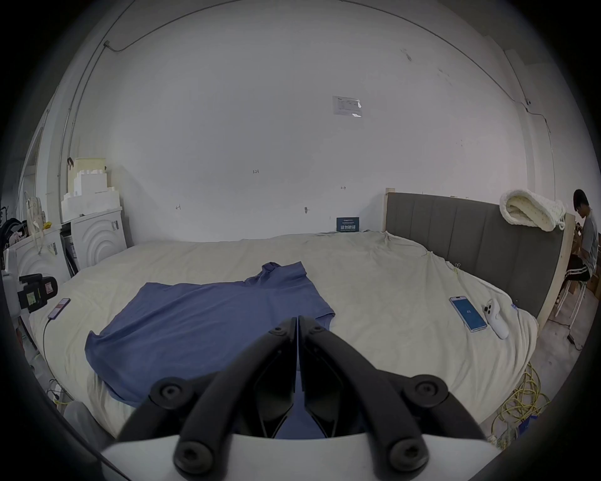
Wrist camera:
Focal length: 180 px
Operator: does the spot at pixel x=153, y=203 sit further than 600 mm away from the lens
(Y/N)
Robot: Y
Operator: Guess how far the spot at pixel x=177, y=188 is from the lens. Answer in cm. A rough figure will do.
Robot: approx. 111 cm
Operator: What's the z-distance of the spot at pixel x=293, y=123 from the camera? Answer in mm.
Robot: approx. 1067 mm
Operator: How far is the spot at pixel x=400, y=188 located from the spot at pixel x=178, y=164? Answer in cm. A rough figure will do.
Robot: approx. 174 cm
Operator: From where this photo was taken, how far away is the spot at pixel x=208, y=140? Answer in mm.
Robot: approx. 1045 mm
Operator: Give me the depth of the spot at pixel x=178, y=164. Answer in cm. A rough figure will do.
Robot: approx. 107 cm
